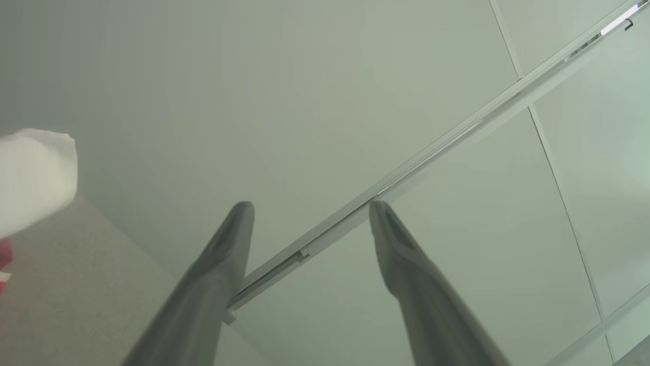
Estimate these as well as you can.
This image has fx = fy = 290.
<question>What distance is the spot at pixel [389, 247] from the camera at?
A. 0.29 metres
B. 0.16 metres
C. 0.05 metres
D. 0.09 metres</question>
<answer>D</answer>
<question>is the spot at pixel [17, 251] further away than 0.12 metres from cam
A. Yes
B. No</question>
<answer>A</answer>
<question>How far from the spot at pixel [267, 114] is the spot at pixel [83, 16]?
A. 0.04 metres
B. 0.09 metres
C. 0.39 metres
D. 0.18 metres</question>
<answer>C</answer>
